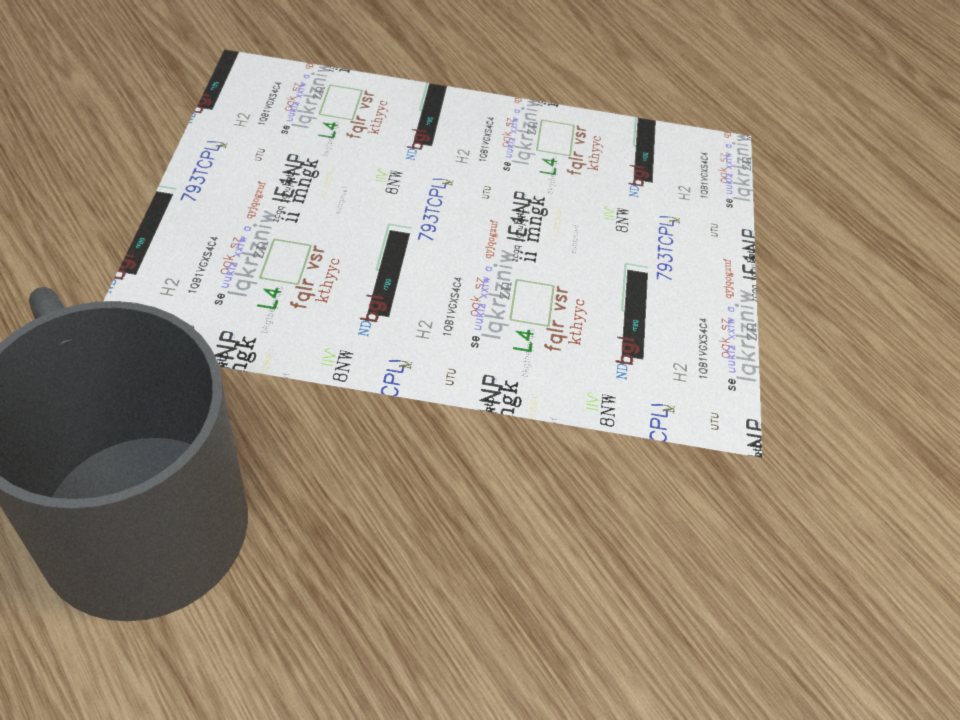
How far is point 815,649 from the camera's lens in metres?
0.382

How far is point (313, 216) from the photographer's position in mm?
490

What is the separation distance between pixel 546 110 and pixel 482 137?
0.044m

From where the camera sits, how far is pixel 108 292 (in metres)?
0.451

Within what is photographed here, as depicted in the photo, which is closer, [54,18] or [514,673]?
[514,673]

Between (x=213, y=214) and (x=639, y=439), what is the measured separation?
0.230 m

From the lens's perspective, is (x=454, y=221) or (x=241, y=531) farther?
(x=454, y=221)

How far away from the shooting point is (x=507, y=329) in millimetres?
459

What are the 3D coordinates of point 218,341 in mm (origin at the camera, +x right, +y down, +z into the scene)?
(-115, -8, 441)

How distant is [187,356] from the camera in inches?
13.72

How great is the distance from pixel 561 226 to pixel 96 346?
0.239 m

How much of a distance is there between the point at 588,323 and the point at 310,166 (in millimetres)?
165

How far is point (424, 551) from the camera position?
0.391 metres

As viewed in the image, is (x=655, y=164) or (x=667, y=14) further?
(x=667, y=14)

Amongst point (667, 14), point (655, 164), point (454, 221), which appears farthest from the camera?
point (667, 14)

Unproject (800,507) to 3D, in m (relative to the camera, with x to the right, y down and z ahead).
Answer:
(0.134, 0.062, 0.418)

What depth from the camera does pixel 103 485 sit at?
0.391 meters

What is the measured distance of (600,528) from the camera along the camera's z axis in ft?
1.325

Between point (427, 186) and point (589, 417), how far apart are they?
0.507 feet

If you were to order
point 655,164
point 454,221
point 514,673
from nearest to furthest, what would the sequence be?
point 514,673, point 454,221, point 655,164

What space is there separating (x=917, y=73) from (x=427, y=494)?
1.364 feet

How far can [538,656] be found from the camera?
0.370 meters

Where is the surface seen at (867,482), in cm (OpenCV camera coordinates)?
(16.6, 5.2, 42.8)
